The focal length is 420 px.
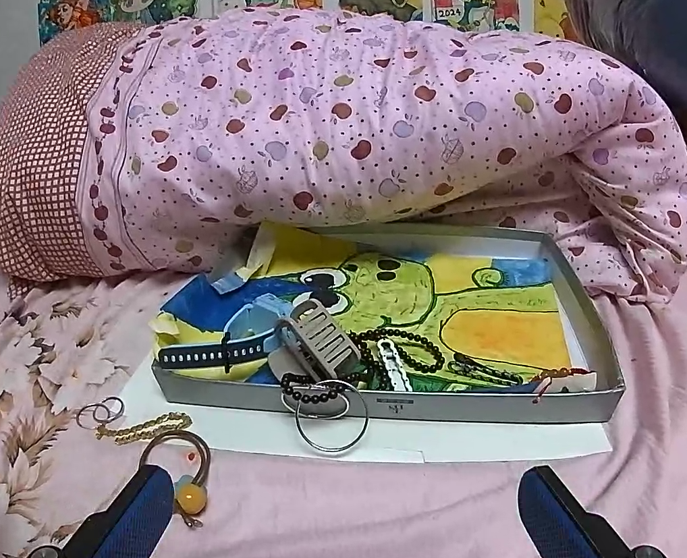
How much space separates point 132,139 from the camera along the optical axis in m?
0.381

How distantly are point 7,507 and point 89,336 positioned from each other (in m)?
0.193

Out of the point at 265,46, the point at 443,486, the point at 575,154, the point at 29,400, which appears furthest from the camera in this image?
the point at 265,46

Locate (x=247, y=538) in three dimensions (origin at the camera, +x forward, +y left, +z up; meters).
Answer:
(0.192, 0.054, -0.141)

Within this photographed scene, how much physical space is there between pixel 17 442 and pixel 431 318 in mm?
377

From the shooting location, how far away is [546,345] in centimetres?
31.9

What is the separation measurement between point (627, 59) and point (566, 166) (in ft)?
0.857

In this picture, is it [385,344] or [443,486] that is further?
[385,344]

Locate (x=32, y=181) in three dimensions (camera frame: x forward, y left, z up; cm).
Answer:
(38.5, 36.5, 13.5)

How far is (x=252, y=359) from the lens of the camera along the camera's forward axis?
29.3cm

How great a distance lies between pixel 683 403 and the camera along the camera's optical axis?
0.225m

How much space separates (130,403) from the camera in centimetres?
29.3

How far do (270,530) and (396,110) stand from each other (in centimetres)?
34.6

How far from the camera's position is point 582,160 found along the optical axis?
0.374 m

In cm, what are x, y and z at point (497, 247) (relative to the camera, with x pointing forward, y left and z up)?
(44.4, -17.1, 3.9)

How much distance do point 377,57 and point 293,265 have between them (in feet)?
0.815

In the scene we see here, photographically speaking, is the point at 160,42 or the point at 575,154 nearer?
the point at 575,154

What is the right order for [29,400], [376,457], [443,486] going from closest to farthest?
[443,486]
[376,457]
[29,400]

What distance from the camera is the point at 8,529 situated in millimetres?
177

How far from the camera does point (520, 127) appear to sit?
33.6 cm

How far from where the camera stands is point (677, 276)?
13.53 inches

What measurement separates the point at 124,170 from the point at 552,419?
0.441m
